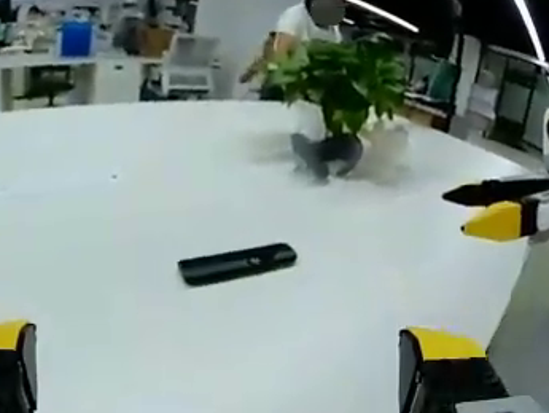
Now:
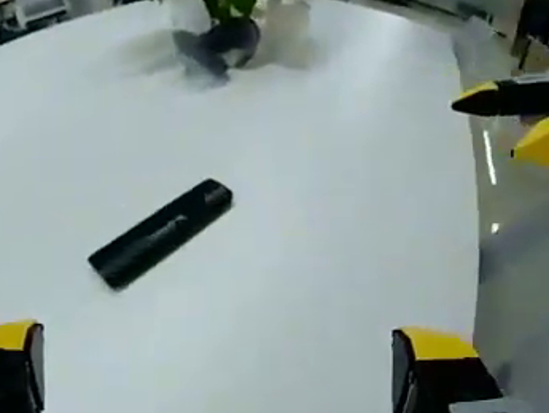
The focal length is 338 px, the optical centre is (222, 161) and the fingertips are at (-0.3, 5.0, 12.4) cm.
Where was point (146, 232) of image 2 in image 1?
[225, 259]
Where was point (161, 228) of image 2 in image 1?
[237, 261]
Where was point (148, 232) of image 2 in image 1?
[227, 260]
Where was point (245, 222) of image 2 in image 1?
[303, 277]
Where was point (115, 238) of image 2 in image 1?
[201, 256]
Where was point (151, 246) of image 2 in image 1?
[226, 270]
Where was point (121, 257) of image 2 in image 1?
[201, 269]
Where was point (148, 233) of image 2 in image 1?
[226, 261]
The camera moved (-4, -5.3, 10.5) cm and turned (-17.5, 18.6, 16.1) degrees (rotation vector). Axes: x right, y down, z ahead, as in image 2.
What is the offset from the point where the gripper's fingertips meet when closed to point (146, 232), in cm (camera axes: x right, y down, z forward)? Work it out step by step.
Match in image 1: (225, 259)
Lens distortion: small
With the camera's turn undone = (225, 259) rotated by (17.5, -18.6, -16.1) degrees = (128, 166)
Shift in y = 166 - 232 = -66 px
Pixels from centre = 166 - 161 = 5 px
Depth = (focal length * move down - pixels from centre * move ahead) / shift = (338 * (-5.3) - 5 * 10.5) / (-66) = (-1791.4 - 52.5) / (-66) = -1843.9 / (-66) = 27.9 cm
Right of the camera ~ -6.5 cm
Down from the camera ~ 6.1 cm
Offset = (right, down, depth) - fingertips = (-6.5, 6.1, 27.9) - (-0.3, 5.0, 12.4) = (-6.2, 1.1, 15.5) cm
Would closing now pinch that exact spot? no
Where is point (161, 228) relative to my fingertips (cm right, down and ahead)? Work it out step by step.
Match in image 1: (237, 261)
Lens distortion: small
With the camera's turn undone = (237, 261) rotated by (17.5, -18.6, -16.1) degrees = (140, 164)
Shift in y = 164 - 228 = -64 px
Pixels from centre = 164 - 161 = 3 px
Depth = (focal length * move down - pixels from centre * move ahead) / shift = (338 * (-5.3) - 3 * 10.5) / (-64) = (-1791.4 - 31.5) / (-64) = -1822.9 / (-64) = 28.5 cm
Right of the camera ~ -5.3 cm
Down from the camera ~ 5.8 cm
Offset = (right, down, depth) - fingertips = (-5.3, 5.8, 28.5) - (-0.3, 5.0, 12.4) = (-5.0, 0.8, 16.1) cm
Would closing now pinch that exact spot? no
